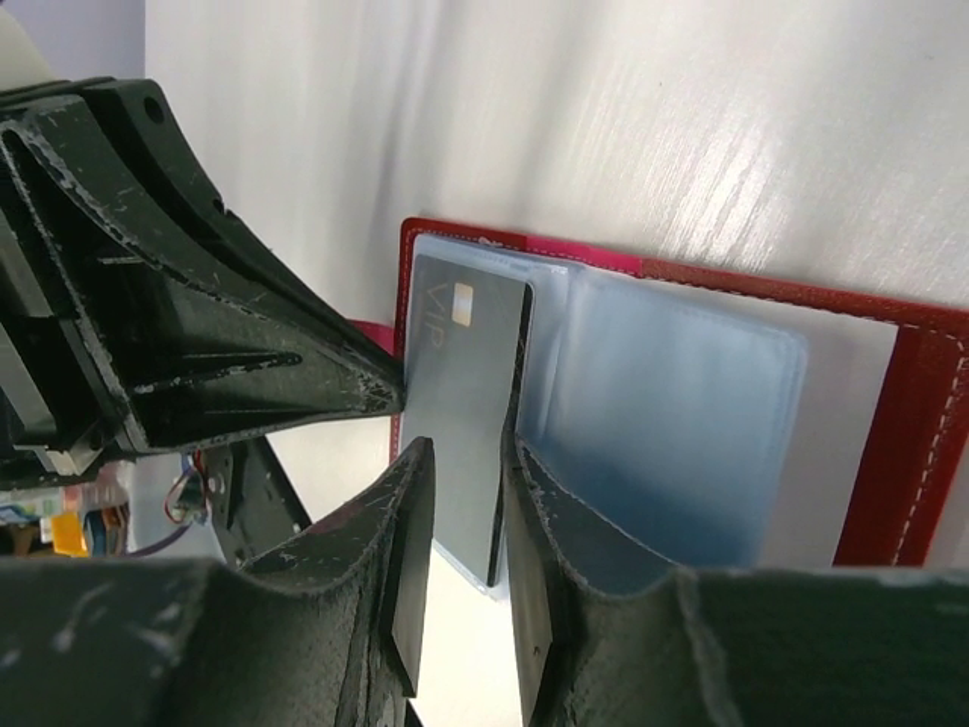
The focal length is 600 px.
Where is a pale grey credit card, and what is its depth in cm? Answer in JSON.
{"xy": [465, 317], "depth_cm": 16.5}
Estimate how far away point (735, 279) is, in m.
0.114
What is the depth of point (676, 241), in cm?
12.4
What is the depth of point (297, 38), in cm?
26.5
